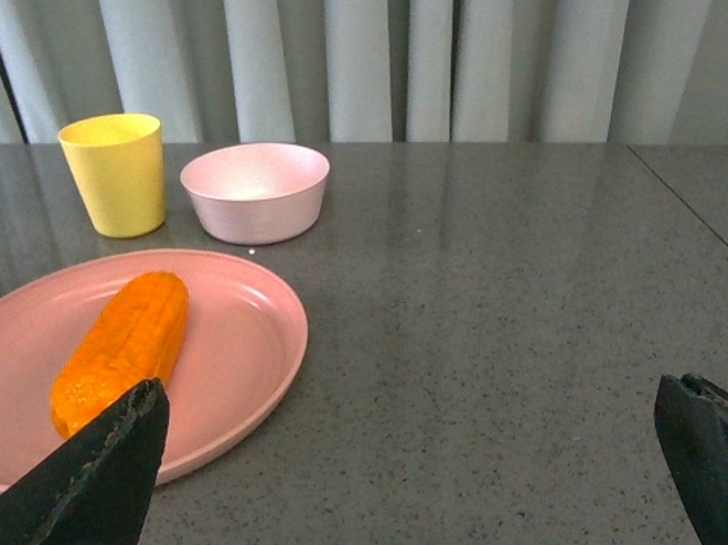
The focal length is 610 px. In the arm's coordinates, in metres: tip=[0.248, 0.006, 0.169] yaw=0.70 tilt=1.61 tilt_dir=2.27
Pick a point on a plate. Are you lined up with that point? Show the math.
Plate: at (236, 326)
Spot straight below the gripper: below the image
Gap right in the image ≈ -0.081 m
Gap up in the image ≈ 0.236 m
Image right, in the arm's axes = (cos(yaw), sin(yaw)) = (cos(0.70), sin(0.70)) = (0.765, 0.644)
Image up, in the arm's axes = (-sin(yaw), cos(yaw)) = (-0.644, 0.765)
Move = gap right * image right + gap up * image up = -0.081 * (0.765, 0.644) + 0.236 * (-0.644, 0.765) = (-0.214, 0.128) m
New position = tip + move = (0.248, 0.006) + (-0.214, 0.128) = (0.034, 0.134) m
Distance to move = sqrt((-0.214)^2 + 0.128^2) = 0.249 m
Lined up (within 0.02 m)? 0.249 >= 0.02, so no
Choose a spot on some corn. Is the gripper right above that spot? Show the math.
Corn: at (125, 347)
Spot straight below the gripper: below the image
Gap right in the image ≈ -0.119 m
Gap up in the image ≈ 0.162 m
Image right, in the arm's axes = (cos(yaw), sin(yaw)) = (cos(0.70), sin(0.70)) = (0.765, 0.644)
Image up, in the arm's axes = (-sin(yaw), cos(yaw)) = (-0.644, 0.765)
Move = gap right * image right + gap up * image up = -0.119 * (0.765, 0.644) + 0.162 * (-0.644, 0.765) = (-0.195, 0.047) m
New position = tip + move = (0.248, 0.006) + (-0.195, 0.047) = (0.053, 0.053) m
Distance to move = sqrt((-0.195)^2 + 0.047^2) = 0.201 m
Lined up (within 0.02 m)? 0.201 >= 0.02, so no
